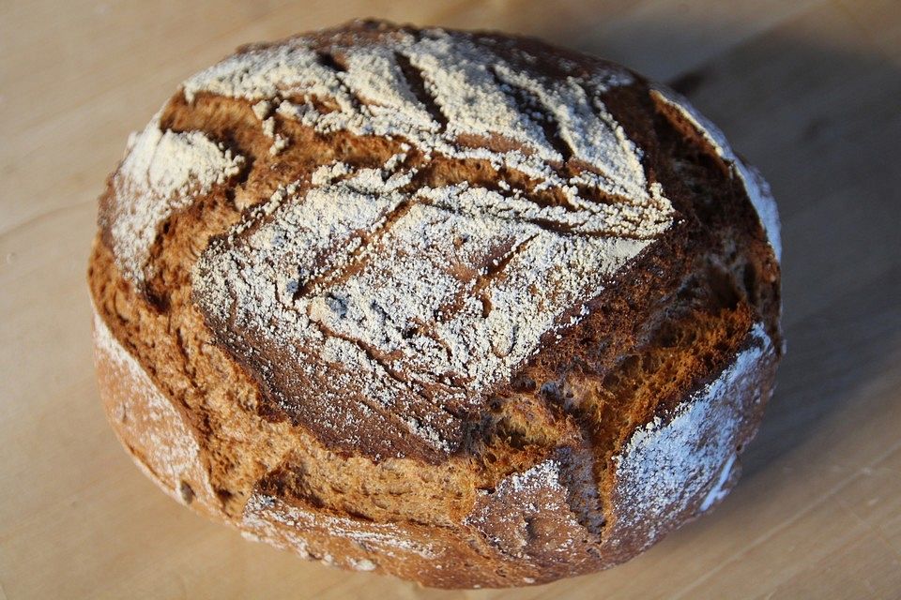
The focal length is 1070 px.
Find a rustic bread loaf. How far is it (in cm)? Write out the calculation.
Location: (436, 303)
Opposite edges: (94, 265), (779, 340)
Size in the image = sqrt((779 - 94)^2 + (340 - 265)^2) = 689 px
Real size: about 23.5 cm
Distance from the camera = focal length * real size / size in the image = 1070 * 23.5 / 689 = 36.5 cm
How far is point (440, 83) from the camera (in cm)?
37.4
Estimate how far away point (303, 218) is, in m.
0.358
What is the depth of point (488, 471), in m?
0.356
